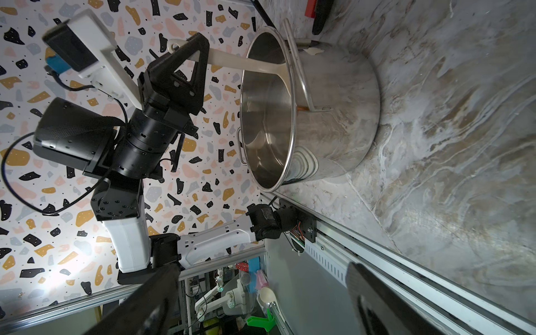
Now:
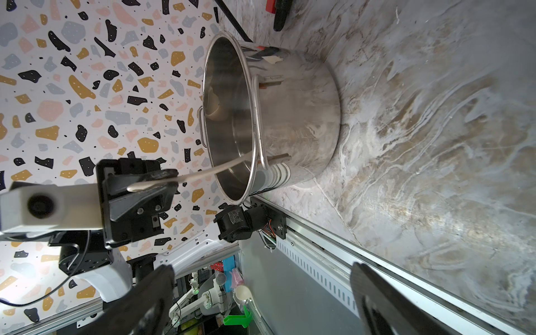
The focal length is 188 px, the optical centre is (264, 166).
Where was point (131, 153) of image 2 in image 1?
[173, 151]
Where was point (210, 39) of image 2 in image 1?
[246, 47]
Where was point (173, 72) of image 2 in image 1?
[213, 78]
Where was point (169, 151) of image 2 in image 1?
[205, 151]
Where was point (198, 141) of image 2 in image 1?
[231, 143]
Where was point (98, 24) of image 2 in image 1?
[153, 37]
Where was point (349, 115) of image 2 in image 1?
[391, 114]
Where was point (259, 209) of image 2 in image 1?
[288, 210]
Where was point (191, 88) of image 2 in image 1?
[227, 92]
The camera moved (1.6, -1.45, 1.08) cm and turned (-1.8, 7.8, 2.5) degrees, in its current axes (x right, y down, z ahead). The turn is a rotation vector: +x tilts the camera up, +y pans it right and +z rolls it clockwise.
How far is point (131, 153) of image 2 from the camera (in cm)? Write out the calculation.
Match in image 1: (173, 151)
Lens distortion: small
With the camera's turn undone = (173, 151) rotated by (1.8, -7.8, -2.5) degrees = (138, 148)
Shift in x = 138 − 131 = 7 px, too small to triangulate
Depth ≈ 67.1 cm
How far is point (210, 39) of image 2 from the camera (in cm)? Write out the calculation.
Match in image 1: (246, 47)
Lens distortion: small, but non-square pixels can throw off triangulation
Depth ≈ 74.4 cm
